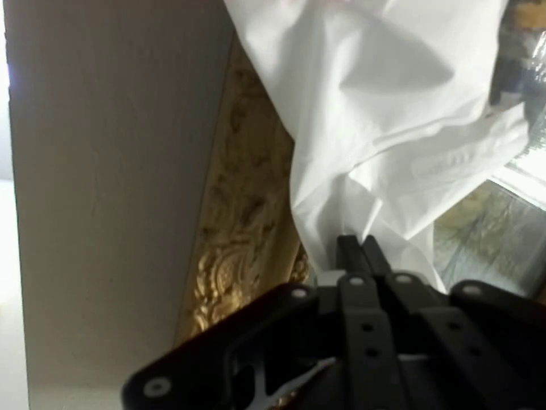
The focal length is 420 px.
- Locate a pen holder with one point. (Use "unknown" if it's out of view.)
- unknown
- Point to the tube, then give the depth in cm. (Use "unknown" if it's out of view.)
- unknown
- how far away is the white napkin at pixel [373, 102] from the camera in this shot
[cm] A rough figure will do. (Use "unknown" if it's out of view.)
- 16 cm
